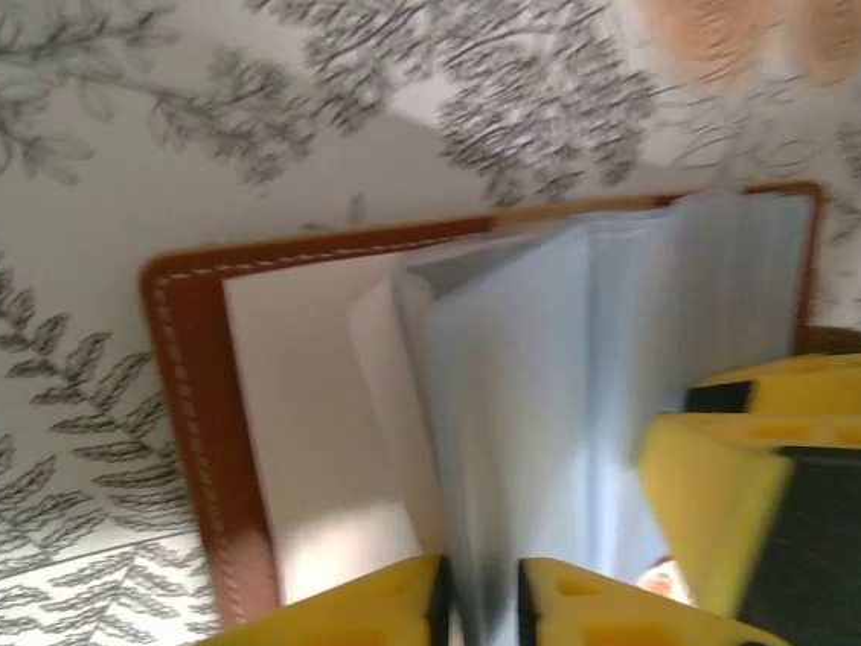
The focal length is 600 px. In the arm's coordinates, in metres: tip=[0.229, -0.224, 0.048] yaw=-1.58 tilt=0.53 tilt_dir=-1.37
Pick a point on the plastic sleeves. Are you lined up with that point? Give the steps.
Plastic sleeves: at (560, 383)
Going straight down, the gripper lands at: (438, 531)
Gap right in the picture ≈ 0.030 m
Gap up in the picture ≈ 0.020 m
Picture right, in the arm's axes = (cos(yaw), sin(yaw)) = (cos(-1.58), sin(-1.58)) = (-0.009, -1.000)
Picture up, in the arm's axes = (-sin(yaw), cos(yaw)) = (1.000, -0.009)
Move = gap right · picture right + gap up · picture up = 0.030 · (-0.009, -1.000) + 0.020 · (1.000, -0.009) = (0.020, -0.030) m
Target = tip + move = (0.229, -0.224) + (0.020, -0.030) = (0.249, -0.254) m
Length of the move = √(0.020² + (-0.030)²) = 0.036 m
Lined up (within 0.02 m)? 0.036 ≥ 0.02, so no
